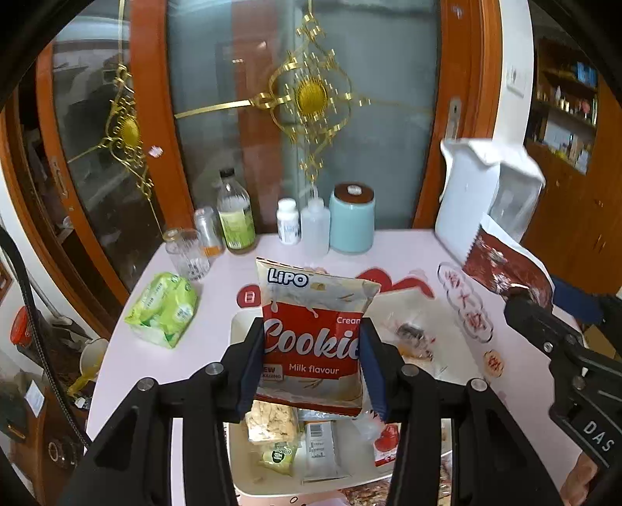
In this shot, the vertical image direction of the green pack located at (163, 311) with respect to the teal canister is down.
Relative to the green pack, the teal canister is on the right in the image.
